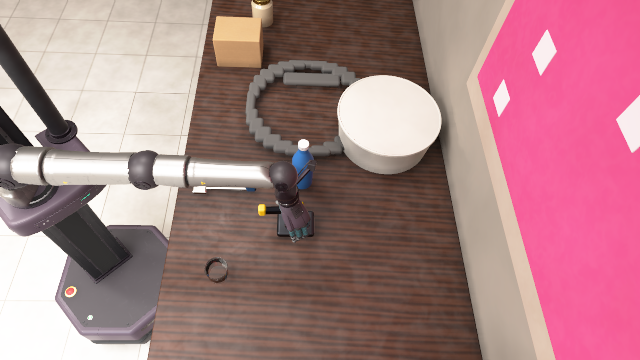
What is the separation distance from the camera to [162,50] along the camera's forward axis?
10.067 feet

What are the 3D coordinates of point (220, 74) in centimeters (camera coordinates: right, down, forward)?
(-40.1, -42.5, 177.5)

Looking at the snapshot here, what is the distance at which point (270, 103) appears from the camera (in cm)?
170.9

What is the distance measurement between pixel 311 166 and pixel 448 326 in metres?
0.624

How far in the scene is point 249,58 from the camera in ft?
5.772

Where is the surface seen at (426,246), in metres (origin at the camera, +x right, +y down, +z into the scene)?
(0.345, 0.216, 1.427)

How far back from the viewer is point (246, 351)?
1.227 m

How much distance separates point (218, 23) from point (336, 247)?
99.7 cm

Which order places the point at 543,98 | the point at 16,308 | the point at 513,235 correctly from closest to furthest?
the point at 543,98 → the point at 513,235 → the point at 16,308

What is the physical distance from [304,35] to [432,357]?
1.378 meters

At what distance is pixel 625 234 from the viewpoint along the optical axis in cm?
71.2

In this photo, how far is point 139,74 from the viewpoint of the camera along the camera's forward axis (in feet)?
9.639

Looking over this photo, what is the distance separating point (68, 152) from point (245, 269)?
584 mm

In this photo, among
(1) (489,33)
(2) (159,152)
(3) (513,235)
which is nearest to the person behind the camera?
(3) (513,235)

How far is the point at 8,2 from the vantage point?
3.239 metres

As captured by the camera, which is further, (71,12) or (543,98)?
(71,12)

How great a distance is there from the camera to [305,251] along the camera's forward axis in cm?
139.4

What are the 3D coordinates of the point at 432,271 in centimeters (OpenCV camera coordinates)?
(35.3, 28.7, 138.3)

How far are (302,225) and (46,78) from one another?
2.510 meters

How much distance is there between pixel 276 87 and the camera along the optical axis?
1.755 metres

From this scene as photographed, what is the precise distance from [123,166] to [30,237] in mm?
1617

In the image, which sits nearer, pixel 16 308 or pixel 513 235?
pixel 513 235

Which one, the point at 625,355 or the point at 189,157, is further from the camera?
the point at 189,157
